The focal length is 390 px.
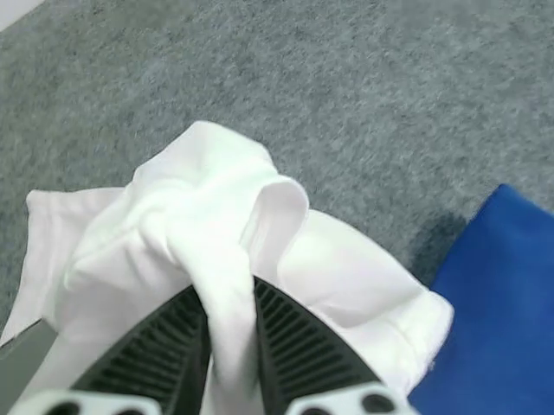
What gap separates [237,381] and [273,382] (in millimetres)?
32

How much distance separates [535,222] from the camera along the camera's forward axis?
0.19 meters

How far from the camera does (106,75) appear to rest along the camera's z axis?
311 millimetres

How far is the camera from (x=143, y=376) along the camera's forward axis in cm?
8.3

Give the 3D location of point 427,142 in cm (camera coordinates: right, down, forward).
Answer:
(9.0, -4.1, 24.4)

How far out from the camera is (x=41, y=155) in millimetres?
290

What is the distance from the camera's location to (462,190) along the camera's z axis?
22.8 centimetres

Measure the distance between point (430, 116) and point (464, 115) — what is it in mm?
20

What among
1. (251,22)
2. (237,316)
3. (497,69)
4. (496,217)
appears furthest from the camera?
(251,22)

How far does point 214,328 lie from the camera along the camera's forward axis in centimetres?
11.0

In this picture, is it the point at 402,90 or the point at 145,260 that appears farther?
the point at 402,90

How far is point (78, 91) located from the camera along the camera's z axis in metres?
0.31

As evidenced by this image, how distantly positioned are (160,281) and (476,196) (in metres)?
0.18

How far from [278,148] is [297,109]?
0.107 ft

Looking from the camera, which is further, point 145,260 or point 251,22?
point 251,22

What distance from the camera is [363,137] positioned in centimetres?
25.3

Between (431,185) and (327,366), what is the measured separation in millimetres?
171

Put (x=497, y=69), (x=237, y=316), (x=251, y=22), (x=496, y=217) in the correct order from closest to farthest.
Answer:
(x=237, y=316)
(x=496, y=217)
(x=497, y=69)
(x=251, y=22)

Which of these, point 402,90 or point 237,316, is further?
point 402,90

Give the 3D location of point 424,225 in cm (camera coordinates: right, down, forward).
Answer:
(8.1, 1.0, 22.4)

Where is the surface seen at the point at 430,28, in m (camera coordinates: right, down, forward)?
(0.105, -0.128, 0.278)

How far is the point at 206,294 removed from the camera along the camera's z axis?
11.2cm

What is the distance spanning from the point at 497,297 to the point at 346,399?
135 millimetres
